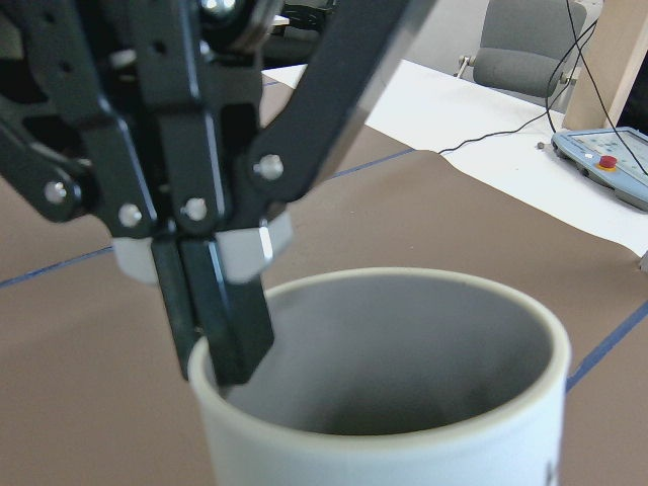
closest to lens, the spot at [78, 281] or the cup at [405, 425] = cup at [405, 425]
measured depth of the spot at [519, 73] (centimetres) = 215
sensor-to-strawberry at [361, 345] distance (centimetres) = not in view
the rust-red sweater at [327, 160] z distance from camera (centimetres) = can't see any rust-red sweater
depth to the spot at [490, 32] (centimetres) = 221
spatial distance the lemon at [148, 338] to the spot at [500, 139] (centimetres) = no lemon in this image
